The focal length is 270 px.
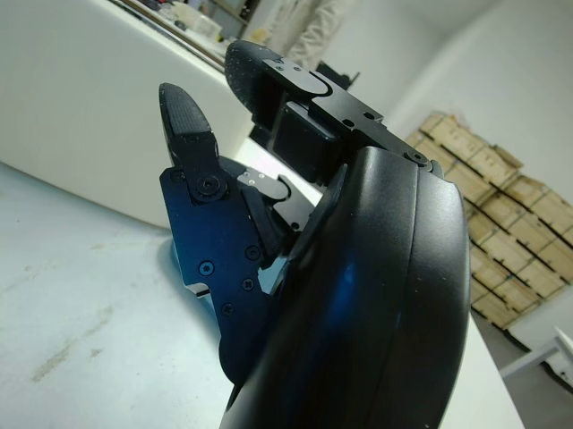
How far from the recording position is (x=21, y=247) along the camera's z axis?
0.679 ft

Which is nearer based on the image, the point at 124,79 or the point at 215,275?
the point at 215,275

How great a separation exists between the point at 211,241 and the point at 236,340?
0.03 meters

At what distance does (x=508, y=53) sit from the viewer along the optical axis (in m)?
2.48

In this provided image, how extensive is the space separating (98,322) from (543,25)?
3784 millimetres

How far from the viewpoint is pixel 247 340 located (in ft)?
0.23

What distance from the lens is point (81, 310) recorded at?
198 mm

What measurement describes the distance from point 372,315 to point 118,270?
24.6cm

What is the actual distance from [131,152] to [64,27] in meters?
0.10

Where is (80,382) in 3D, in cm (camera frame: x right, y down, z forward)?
(-12.6, 11.1, 16.8)

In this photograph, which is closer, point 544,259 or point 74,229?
point 74,229

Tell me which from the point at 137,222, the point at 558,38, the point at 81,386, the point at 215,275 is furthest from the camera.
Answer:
the point at 558,38

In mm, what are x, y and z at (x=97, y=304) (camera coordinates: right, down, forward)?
(-140, 73, 207)

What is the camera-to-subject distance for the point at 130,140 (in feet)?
0.79

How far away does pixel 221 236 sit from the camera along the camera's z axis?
7.8cm

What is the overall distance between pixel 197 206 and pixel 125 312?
187 millimetres

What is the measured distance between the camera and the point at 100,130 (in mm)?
232

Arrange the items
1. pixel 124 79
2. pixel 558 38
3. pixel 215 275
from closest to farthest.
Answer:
pixel 215 275 → pixel 124 79 → pixel 558 38

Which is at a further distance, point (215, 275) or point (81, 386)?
point (81, 386)

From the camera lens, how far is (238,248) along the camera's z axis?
0.253ft

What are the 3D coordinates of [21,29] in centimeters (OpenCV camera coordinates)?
(-18.3, -12.9, 18.3)

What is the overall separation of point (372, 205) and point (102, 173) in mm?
272

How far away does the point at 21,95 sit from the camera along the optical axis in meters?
0.21
